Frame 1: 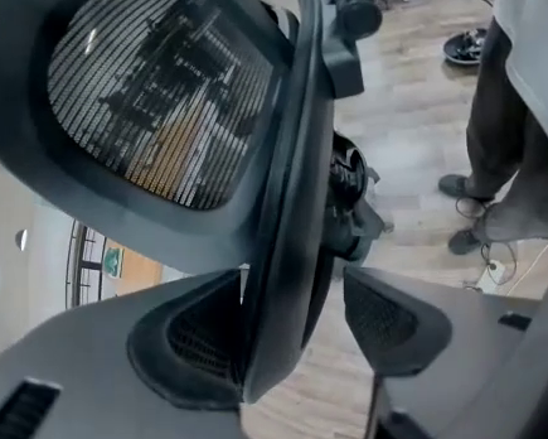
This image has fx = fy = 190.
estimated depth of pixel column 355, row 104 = 111.3 cm.
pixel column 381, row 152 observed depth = 99.0 cm.
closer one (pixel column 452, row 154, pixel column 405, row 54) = Pixel column 452, row 154.
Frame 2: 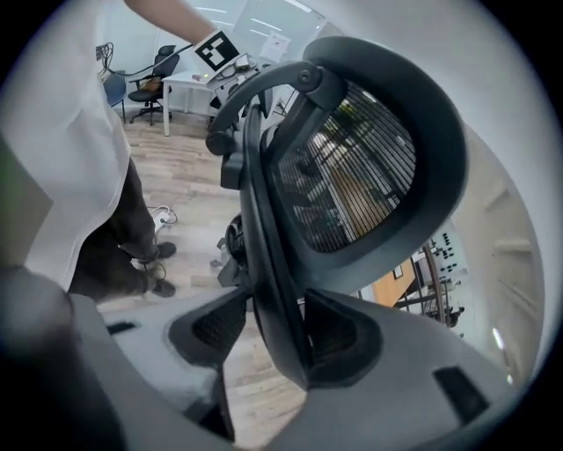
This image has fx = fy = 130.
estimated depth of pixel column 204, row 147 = 150.7 cm.
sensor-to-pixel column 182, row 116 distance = 161.6 cm.
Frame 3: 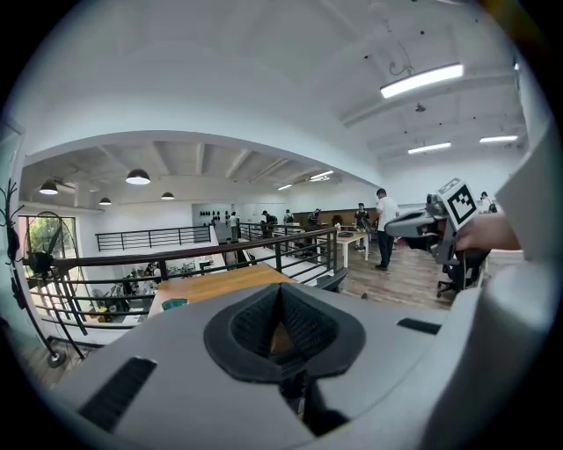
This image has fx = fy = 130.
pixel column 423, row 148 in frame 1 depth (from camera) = 84.1 cm.
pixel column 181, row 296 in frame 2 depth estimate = 75.9 cm.
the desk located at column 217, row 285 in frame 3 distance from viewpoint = 92.0 cm.
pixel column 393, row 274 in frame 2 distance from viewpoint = 66.7 cm.
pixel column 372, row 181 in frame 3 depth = 338.8 cm.
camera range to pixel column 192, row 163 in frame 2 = 132.0 cm.
